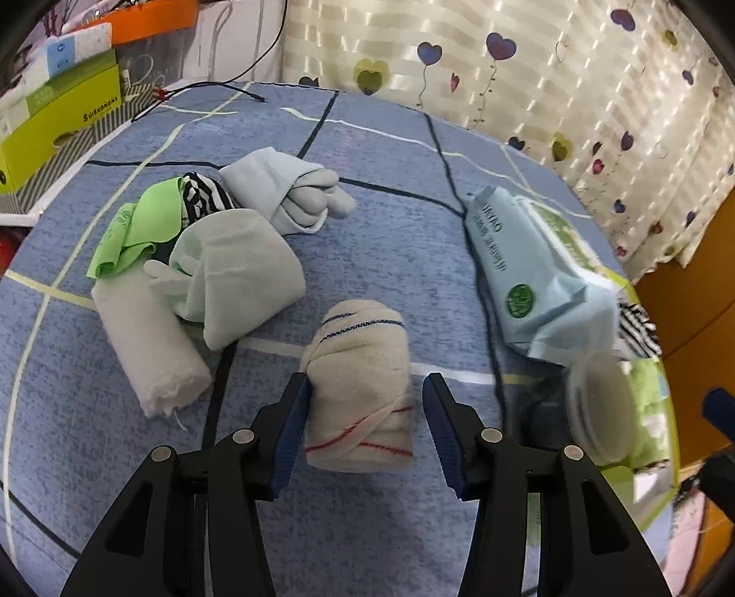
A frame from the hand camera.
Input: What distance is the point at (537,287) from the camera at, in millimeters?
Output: That's 168 millimeters.
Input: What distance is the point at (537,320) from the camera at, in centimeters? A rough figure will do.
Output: I'd say 16 centimeters.
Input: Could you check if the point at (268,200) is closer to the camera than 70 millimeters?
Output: No
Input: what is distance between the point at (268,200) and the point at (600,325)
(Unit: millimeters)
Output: Roughly 240 millimeters in a straight line.
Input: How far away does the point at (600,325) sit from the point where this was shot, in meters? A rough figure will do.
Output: Approximately 0.15 meters.
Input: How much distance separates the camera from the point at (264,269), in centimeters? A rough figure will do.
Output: That's 13 centimeters.
